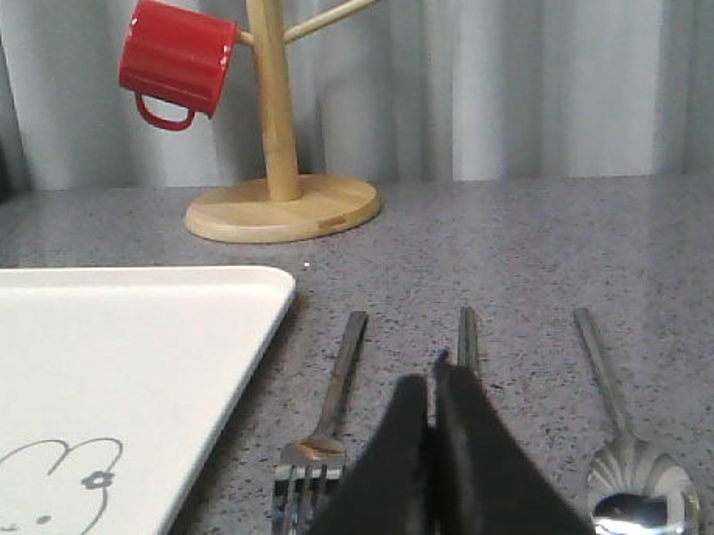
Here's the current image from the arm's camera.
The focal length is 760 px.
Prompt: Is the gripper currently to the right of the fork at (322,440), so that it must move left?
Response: yes

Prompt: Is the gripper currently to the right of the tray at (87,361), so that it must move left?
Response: yes

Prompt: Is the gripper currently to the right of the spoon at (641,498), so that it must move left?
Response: no

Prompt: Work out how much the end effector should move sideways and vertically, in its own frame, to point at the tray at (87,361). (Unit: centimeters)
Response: 17.0 centimeters left and 12.9 centimeters down

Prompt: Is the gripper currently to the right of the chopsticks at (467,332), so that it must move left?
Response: no

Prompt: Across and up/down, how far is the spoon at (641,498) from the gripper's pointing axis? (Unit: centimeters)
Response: 6.9 centimeters right and 10.7 centimeters down

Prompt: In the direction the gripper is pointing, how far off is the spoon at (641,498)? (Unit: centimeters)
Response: approx. 11.1 centimeters

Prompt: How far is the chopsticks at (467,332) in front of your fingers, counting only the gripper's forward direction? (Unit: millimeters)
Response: approx. 252 millimeters

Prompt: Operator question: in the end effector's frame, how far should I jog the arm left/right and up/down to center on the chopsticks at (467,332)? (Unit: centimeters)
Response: 1.8 centimeters right and 12.3 centimeters down

